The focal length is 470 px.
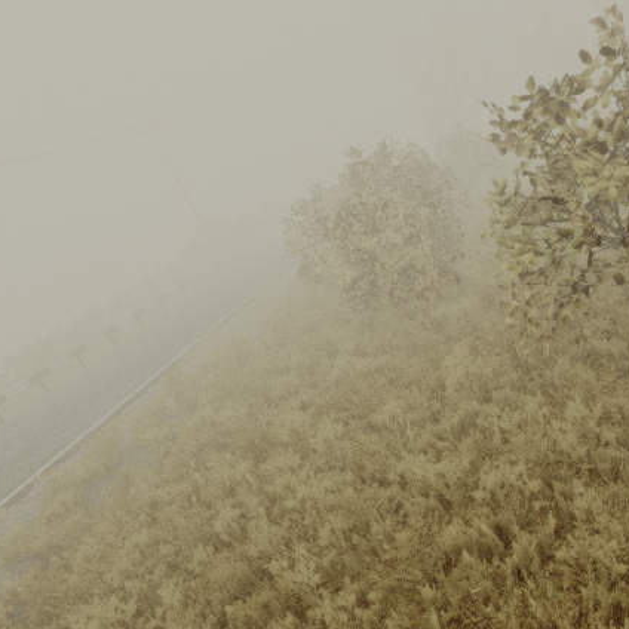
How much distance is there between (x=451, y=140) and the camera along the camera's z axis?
2118 centimetres

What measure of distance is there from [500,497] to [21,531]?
7.33 metres

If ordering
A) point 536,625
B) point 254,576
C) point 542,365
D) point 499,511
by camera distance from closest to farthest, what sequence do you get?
1. point 536,625
2. point 499,511
3. point 254,576
4. point 542,365

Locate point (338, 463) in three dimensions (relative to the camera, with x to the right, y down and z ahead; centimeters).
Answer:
(34, 196, 620)

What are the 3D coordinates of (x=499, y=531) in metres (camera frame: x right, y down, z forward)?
(1.75, 2.05, 4.37)

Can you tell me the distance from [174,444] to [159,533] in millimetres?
2620

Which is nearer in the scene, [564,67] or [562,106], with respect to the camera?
[562,106]

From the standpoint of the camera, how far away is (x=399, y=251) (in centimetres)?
1025

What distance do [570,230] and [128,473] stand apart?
827cm

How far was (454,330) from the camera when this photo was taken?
8.18m

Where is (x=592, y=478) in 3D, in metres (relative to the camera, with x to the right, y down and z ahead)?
(2.71, 1.59, 4.45)

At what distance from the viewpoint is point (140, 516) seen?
729 centimetres

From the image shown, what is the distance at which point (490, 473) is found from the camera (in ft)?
14.3

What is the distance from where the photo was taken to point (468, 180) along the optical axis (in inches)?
809

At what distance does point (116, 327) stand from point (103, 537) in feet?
57.4

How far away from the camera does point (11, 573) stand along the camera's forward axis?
7577mm

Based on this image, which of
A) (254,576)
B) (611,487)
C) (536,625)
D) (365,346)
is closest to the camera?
(536,625)

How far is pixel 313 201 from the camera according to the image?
14.5 m

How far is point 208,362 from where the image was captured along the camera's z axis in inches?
509

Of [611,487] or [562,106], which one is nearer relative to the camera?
[611,487]

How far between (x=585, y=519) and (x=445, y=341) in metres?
5.14

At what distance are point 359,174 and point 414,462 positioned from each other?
9.18 meters

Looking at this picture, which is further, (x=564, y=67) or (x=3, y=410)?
(x=564, y=67)
